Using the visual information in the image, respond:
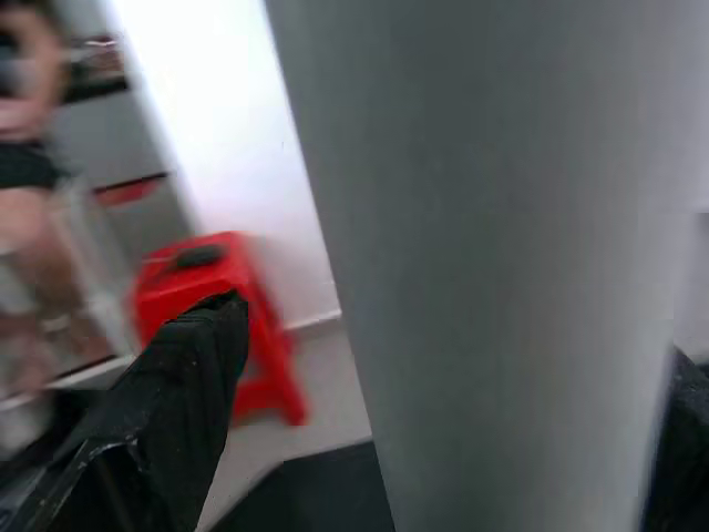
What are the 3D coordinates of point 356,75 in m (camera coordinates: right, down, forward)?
(0.000, -0.014, 0.032)

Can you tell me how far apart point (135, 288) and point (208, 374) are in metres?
0.857

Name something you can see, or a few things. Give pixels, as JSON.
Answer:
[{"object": "leg", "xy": [487, 244]}]

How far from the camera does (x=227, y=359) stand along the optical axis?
0.084 metres

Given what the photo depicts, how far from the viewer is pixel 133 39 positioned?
33.31 inches

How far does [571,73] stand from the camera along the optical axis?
28mm

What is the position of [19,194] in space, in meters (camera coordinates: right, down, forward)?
(-0.620, -0.128, 0.820)

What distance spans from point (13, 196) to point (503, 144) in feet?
3.340

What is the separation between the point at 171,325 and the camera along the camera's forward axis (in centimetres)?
8.5

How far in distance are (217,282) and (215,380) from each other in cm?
77.8

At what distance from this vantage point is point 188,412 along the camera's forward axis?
2.71 inches

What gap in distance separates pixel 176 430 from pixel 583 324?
0.057 meters

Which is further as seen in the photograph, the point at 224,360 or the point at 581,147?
the point at 224,360

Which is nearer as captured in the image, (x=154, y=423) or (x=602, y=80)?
(x=602, y=80)

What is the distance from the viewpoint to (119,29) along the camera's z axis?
84.0 centimetres

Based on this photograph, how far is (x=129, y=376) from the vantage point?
6.8 centimetres

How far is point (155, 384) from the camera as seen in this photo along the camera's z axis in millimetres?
66
